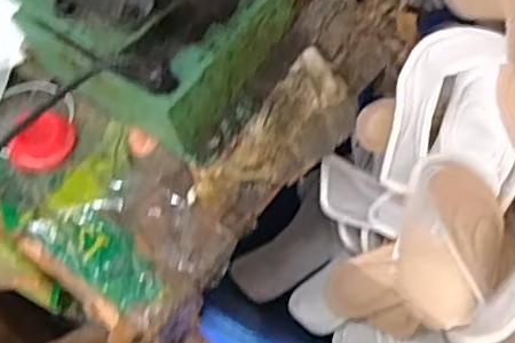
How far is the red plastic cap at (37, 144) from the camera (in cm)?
53.5
